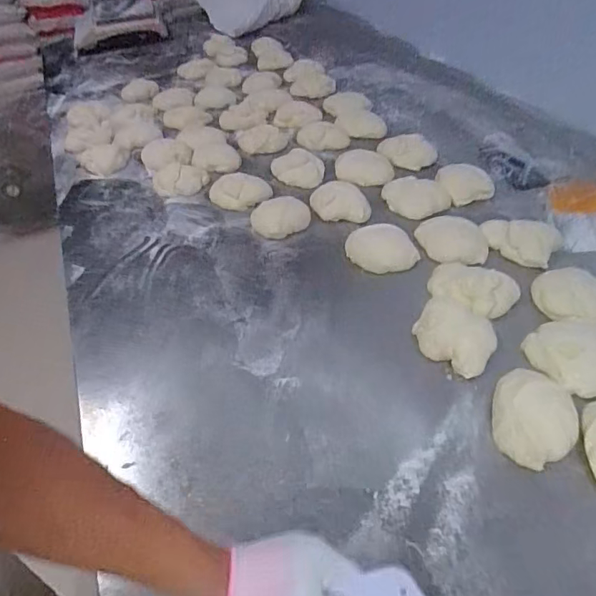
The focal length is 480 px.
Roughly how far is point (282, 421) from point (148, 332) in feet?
0.945

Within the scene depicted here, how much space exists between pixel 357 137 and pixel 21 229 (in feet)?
6.430

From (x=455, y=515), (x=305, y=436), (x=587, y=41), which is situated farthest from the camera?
(x=587, y=41)

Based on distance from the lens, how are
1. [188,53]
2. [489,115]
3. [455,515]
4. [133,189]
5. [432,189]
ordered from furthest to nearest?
[188,53] → [489,115] → [133,189] → [432,189] → [455,515]

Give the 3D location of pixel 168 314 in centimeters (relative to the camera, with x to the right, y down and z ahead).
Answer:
(-22.4, 2.8, 81.3)

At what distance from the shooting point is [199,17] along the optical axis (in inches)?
88.22

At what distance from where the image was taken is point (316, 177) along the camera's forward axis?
105.4 cm

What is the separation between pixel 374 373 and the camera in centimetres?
71.0

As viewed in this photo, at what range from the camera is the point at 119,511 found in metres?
0.379

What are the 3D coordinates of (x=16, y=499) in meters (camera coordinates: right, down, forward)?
(-0.208, 0.148, 0.348)

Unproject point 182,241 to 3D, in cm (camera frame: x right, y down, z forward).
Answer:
(-23.5, -11.5, 95.0)

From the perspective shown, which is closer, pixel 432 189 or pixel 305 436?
pixel 305 436

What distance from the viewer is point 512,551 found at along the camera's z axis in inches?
21.49

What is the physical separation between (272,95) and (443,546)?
119.4 centimetres

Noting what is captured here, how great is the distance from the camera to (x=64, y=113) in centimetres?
133.9

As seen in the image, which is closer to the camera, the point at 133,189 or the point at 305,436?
the point at 305,436

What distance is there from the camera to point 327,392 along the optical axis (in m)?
0.693

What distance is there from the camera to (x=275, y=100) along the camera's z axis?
4.391ft

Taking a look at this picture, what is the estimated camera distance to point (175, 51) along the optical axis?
5.876ft

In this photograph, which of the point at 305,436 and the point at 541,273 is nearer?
the point at 305,436

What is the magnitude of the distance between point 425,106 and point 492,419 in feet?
3.095

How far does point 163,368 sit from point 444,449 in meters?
0.418

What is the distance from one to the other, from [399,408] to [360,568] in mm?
260
